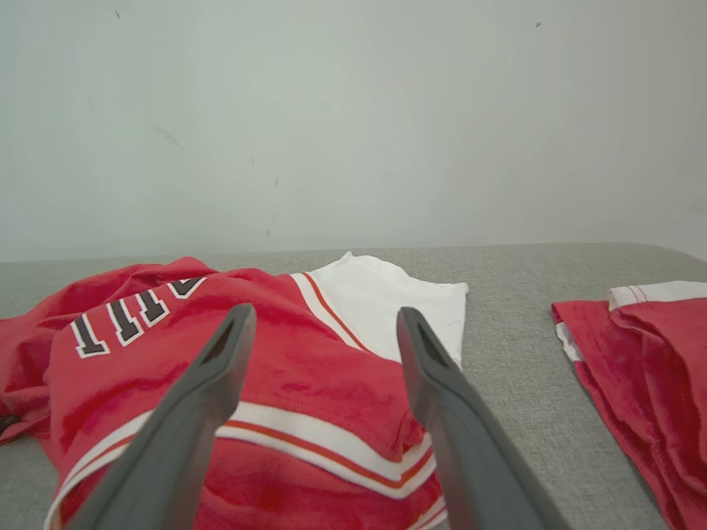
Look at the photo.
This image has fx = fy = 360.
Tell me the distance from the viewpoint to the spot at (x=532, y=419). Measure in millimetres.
In camera coordinates, the spot at (x=532, y=419) has a depth of 187 millimetres.
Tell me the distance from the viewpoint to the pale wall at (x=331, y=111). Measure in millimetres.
In camera coordinates, the pale wall at (x=331, y=111) has a depth of 545 millimetres.
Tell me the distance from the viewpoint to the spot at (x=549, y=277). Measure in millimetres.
In camera coordinates, the spot at (x=549, y=277) has a depth of 310 millimetres.
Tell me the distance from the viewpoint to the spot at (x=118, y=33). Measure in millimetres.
In camera coordinates, the spot at (x=118, y=33) has a depth of 491 millimetres.
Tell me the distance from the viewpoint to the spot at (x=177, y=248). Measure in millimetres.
In camera coordinates, the spot at (x=177, y=248) has a depth of 647 millimetres.
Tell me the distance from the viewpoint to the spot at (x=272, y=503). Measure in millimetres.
In camera coordinates, the spot at (x=272, y=503) has a depth of 133 millimetres.
